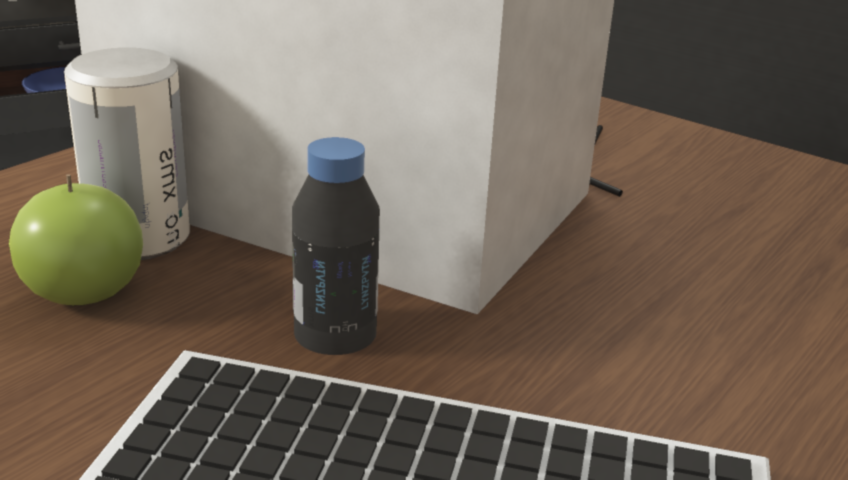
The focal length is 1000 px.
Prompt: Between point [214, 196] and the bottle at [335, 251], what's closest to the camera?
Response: Between point [214, 196] and the bottle at [335, 251], the one more in the foreground is the bottle at [335, 251].

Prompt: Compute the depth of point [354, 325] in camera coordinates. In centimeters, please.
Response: In this image, the depth of point [354, 325] is roughly 54.9cm.

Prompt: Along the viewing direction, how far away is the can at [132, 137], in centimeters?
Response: The distance from the camera to the can at [132, 137] is 59.4cm.

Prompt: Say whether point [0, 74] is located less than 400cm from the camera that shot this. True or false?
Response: True.

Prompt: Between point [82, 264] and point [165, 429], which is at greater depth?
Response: In terms of distance to the camera, between point [82, 264] and point [165, 429] the larger belongs to point [82, 264].

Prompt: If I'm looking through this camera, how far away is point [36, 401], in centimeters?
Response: Seen from the camera, point [36, 401] lies at a depth of 50.7cm.

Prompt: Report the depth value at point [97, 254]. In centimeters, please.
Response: The picture puts point [97, 254] at a depth of 55.4cm.

